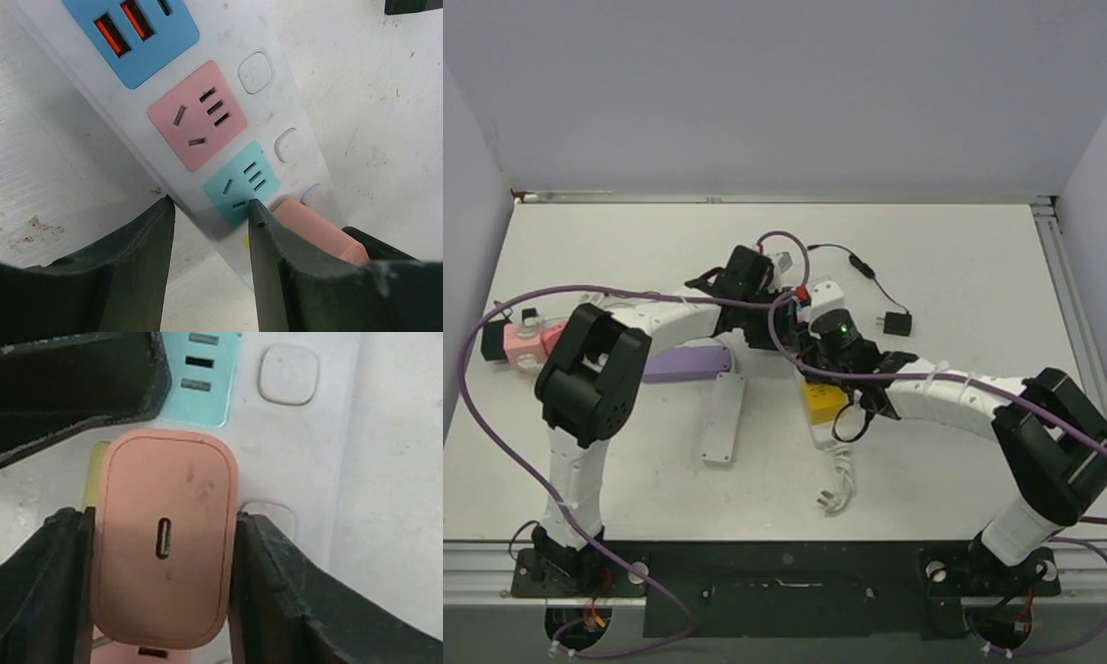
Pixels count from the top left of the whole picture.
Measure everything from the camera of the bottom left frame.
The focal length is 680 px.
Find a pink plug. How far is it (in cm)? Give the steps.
Pixel: (164, 480)
Opposite edges: (151, 646), (174, 432)
Apparent size = sqrt((174 - 151)^2 + (646 - 432)^2) = 215 px
Physical size: about 4.1 cm
Distance = focal length * physical size / apparent size = 680 * 4.1 / 215 = 13.0 cm
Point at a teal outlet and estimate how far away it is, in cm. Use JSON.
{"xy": [198, 360], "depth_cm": 18.0}
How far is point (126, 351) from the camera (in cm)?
15.2
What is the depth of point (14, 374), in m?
0.127
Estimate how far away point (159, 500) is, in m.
0.130
